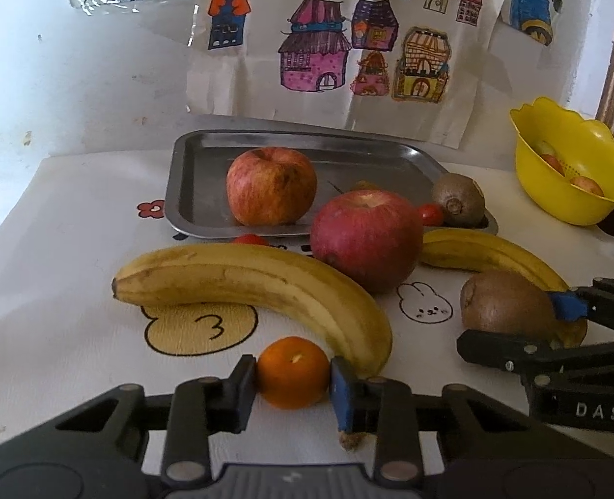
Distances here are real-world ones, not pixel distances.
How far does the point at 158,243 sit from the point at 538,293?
0.254m

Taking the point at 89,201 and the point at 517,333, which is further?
the point at 89,201

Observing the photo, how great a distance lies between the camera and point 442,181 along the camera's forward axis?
322 mm

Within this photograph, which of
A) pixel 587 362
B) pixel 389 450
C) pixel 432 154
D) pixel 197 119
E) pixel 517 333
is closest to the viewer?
pixel 389 450

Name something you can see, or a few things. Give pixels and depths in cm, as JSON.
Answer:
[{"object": "apple", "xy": [271, 192], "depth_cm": 24.3}, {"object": "small orange", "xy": [293, 371], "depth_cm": 13.7}, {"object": "white cloth", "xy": [44, 251], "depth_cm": 21.7}, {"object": "banana", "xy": [255, 290], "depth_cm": 18.7}]

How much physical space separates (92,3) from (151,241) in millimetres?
284

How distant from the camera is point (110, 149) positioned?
0.372m

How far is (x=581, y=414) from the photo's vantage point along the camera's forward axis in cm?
9.9

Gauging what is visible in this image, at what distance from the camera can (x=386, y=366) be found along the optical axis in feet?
0.608

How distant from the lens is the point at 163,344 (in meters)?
0.174

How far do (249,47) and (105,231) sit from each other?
9.78 inches

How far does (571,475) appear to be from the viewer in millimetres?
44

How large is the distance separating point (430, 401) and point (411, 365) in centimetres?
9.8

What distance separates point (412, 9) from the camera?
0.358 m

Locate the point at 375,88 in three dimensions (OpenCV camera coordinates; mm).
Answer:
(83, -194, 402)

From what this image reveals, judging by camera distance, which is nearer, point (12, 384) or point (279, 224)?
point (12, 384)

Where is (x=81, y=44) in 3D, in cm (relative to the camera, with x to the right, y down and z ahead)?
(-23.9, -22.9, 29.1)

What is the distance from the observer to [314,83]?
0.386 m
